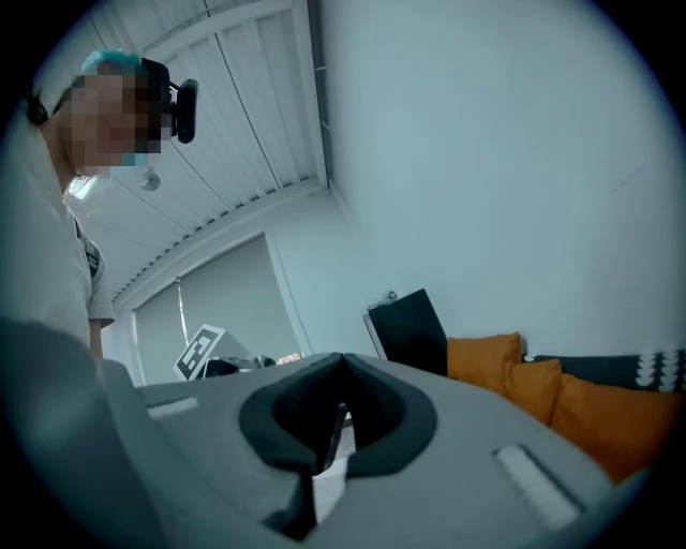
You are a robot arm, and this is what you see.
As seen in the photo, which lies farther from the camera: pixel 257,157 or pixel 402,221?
Pixel 257,157, I'd say.
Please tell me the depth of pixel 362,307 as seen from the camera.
Around 5.8 feet.
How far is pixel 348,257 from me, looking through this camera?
It's 6.4 feet away.
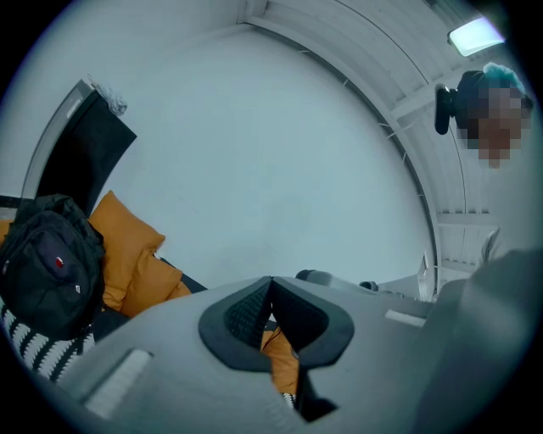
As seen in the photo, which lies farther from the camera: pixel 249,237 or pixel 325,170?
Pixel 325,170, I'd say.
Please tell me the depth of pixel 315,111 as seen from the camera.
Around 2.8 feet.
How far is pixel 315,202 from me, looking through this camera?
It's 2.8 feet away.
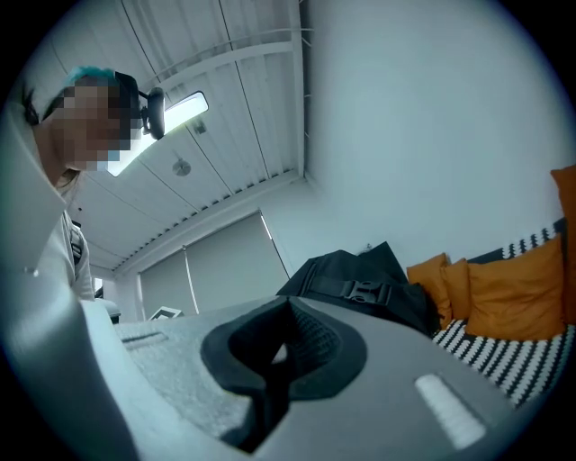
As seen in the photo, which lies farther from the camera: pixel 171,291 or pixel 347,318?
Pixel 171,291, I'd say.
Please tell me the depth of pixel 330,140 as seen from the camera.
Around 5.1 feet.
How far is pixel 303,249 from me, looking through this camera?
It's 7.1 feet away.
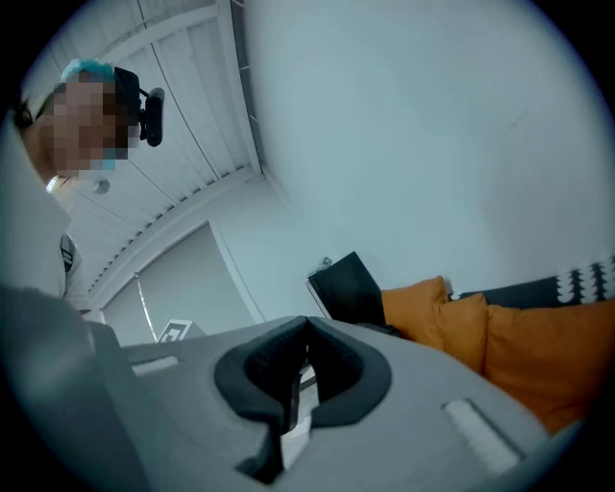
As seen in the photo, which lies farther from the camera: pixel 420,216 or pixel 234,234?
Pixel 234,234, I'd say.
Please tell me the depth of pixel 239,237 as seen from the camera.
Around 6.2 feet.
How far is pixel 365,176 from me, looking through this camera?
It's 2.3 feet away.
